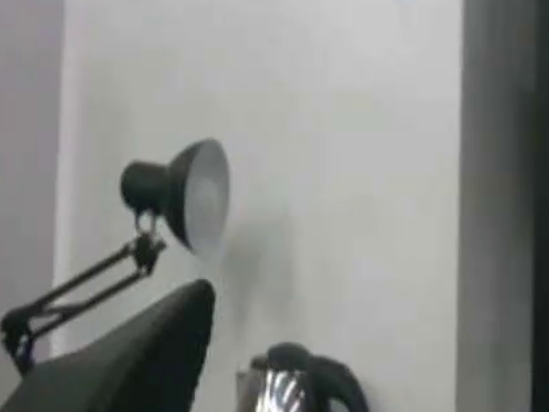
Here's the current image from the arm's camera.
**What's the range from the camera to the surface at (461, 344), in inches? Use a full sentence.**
The surface at (461, 344) appears at a camera distance of 33.6 inches.

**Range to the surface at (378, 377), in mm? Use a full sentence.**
In this image, the depth of the surface at (378, 377) is roughly 913 millimeters.

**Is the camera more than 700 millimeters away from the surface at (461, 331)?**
Yes.

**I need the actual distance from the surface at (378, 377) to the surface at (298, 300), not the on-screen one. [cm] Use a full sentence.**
The actual distance between the surface at (378, 377) and the surface at (298, 300) is close to 16.5 centimeters.

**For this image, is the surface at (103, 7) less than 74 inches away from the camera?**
Yes.

